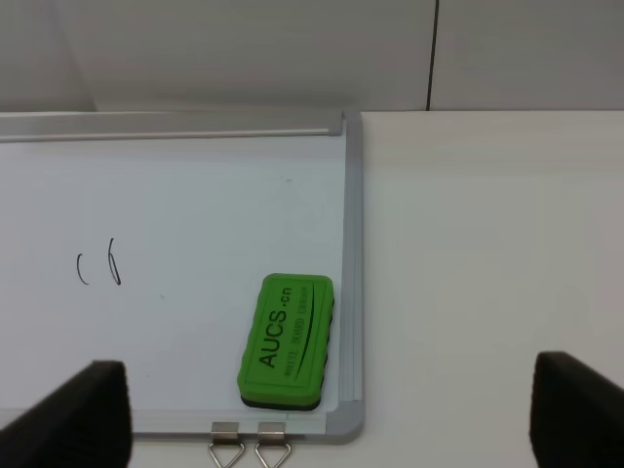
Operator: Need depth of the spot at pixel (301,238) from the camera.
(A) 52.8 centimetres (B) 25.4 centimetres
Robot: (A)
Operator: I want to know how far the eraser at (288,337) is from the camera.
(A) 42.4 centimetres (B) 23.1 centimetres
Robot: (A)
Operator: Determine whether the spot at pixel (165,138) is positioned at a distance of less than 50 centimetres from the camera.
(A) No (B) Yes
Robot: (A)
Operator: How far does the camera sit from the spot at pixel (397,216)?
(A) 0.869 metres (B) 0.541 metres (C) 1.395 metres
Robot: (B)
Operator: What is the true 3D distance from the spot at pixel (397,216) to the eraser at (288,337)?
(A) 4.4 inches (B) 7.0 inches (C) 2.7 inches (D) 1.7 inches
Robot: (B)
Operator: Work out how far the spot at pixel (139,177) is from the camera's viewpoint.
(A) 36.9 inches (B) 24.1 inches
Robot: (B)
